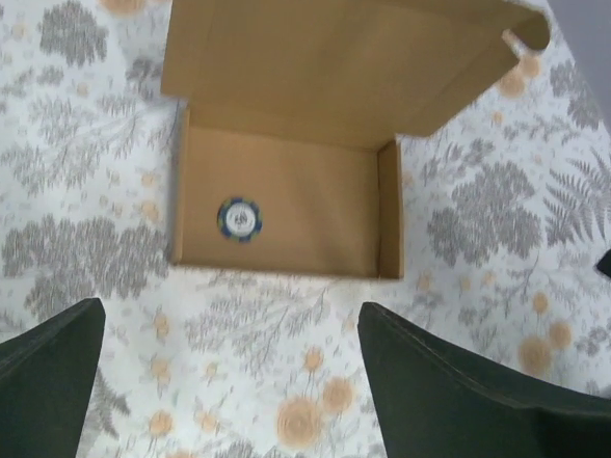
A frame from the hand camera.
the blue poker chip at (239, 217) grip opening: 4.1 centimeters
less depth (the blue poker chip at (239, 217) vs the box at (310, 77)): the box
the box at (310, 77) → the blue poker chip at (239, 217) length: 12.9 centimeters
